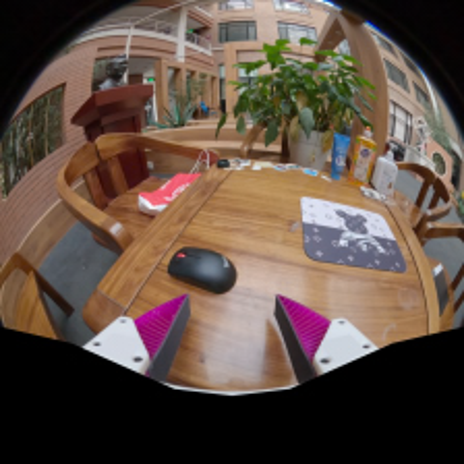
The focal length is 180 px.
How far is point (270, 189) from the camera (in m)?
0.455
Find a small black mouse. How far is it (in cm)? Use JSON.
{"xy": [212, 272], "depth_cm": 22.9}
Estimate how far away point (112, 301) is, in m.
0.208
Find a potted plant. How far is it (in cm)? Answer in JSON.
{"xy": [307, 102], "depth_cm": 72.1}
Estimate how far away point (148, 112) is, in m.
4.482
